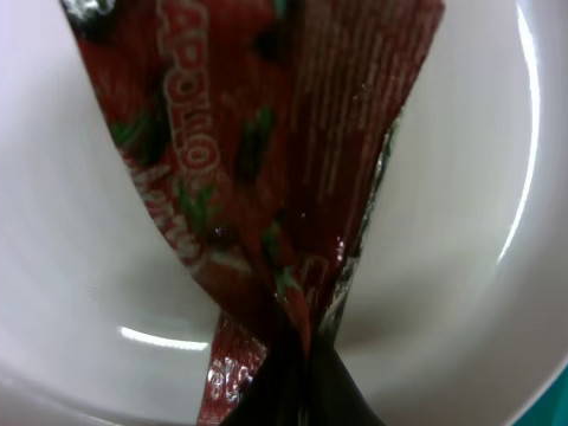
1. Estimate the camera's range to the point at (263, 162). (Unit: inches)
The depth is 3.3 in.
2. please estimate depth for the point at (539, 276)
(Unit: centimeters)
Depth: 8.4 cm.
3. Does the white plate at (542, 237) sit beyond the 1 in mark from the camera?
Yes
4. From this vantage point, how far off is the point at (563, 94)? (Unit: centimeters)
8.0 cm.
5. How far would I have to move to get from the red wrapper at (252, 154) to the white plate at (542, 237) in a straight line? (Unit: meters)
It comes to 0.069 m.
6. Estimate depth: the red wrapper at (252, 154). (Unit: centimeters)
The depth is 8.5 cm.
